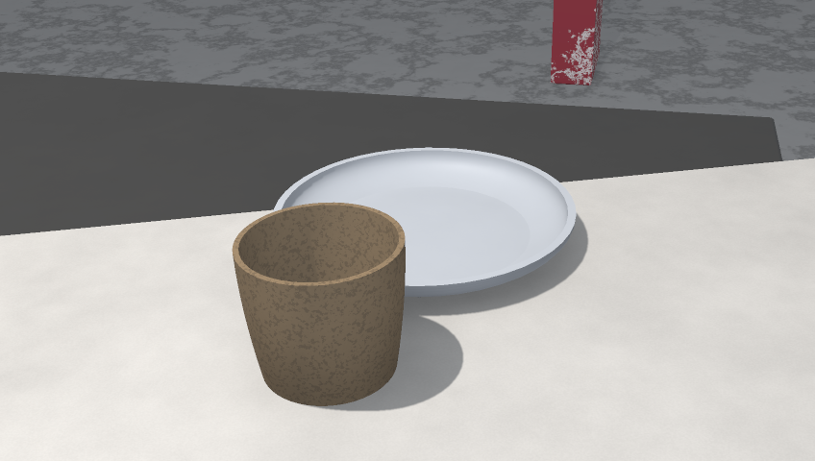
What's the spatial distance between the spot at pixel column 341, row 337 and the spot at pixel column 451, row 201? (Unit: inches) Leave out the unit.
6.9
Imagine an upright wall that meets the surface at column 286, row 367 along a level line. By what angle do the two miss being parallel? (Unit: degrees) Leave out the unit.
7
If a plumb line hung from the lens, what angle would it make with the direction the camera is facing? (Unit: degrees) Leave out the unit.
62
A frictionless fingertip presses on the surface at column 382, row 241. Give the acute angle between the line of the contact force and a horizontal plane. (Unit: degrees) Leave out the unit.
2
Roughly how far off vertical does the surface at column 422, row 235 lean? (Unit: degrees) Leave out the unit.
90
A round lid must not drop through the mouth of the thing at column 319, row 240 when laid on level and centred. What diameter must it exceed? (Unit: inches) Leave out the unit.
2.3
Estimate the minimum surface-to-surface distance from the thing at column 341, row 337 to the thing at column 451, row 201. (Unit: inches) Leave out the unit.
0.3
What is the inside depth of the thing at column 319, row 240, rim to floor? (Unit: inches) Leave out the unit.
1.9
